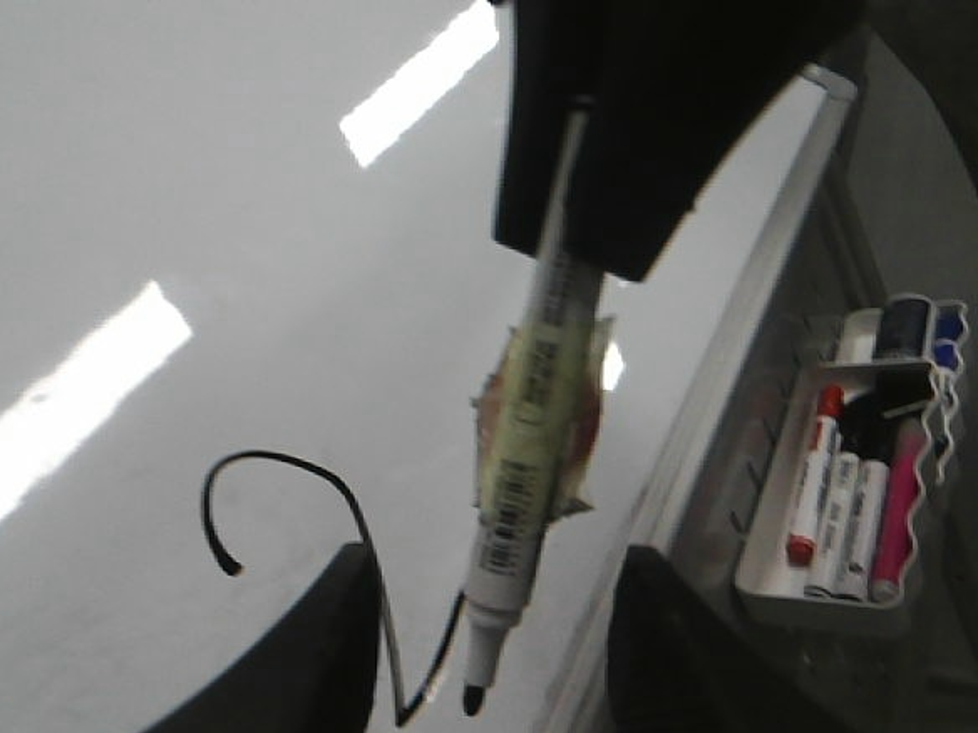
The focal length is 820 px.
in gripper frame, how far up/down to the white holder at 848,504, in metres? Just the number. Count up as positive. -0.163
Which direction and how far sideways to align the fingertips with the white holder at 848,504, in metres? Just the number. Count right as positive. 0.202
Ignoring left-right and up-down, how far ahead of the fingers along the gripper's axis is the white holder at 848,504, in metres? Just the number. 0.310
